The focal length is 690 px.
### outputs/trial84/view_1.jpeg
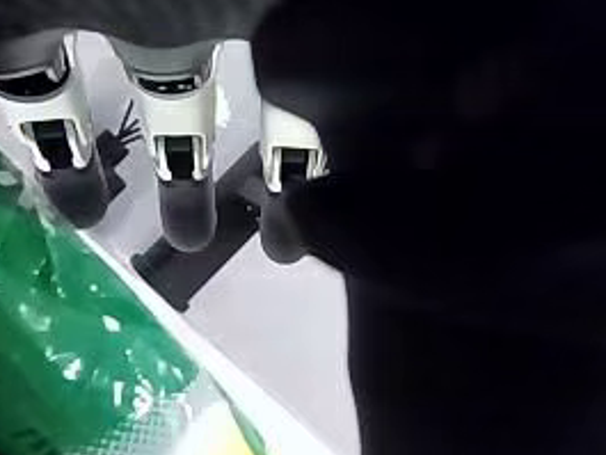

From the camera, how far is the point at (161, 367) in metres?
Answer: 0.110 m
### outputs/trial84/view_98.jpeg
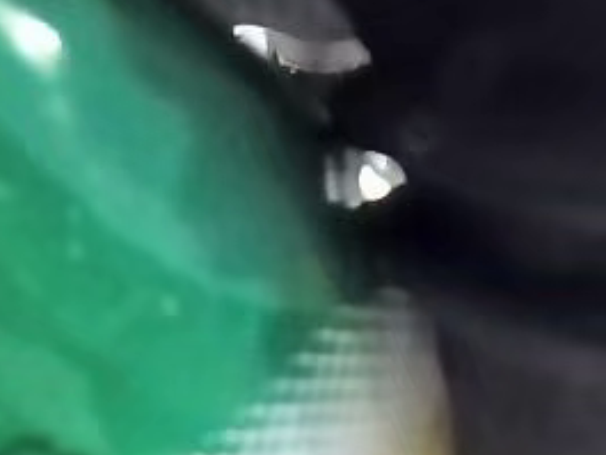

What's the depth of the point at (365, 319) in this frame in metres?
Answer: 0.072 m
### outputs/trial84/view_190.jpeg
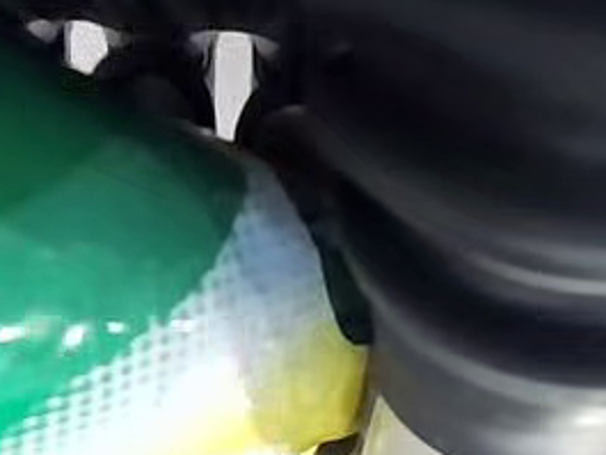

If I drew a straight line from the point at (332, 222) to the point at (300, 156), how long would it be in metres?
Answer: 0.017 m
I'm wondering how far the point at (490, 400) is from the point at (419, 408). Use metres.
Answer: 0.009 m
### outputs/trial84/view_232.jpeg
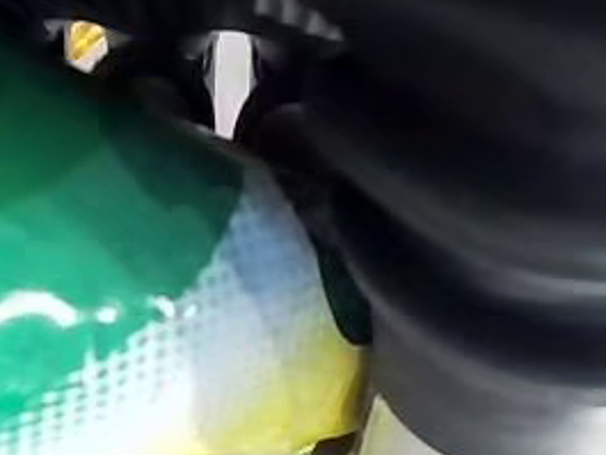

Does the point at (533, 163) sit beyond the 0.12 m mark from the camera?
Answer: no
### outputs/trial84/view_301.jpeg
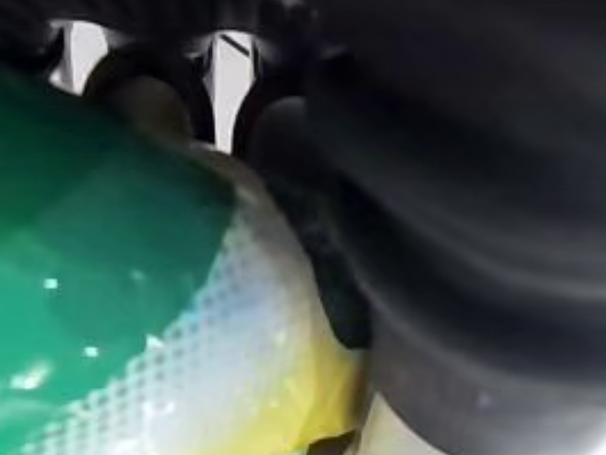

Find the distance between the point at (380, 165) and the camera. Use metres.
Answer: 0.063 m
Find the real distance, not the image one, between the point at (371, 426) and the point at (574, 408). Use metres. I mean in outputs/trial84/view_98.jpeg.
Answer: 0.021 m
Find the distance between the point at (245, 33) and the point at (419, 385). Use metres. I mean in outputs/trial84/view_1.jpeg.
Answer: 0.051 m
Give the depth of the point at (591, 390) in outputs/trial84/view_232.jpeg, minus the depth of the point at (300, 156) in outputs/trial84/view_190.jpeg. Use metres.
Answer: -0.022 m
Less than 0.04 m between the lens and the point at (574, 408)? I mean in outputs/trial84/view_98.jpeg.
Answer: no
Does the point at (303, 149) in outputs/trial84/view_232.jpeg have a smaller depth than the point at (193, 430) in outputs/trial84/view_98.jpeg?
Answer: no
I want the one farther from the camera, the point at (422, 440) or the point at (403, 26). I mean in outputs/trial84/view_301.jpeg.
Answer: the point at (422, 440)
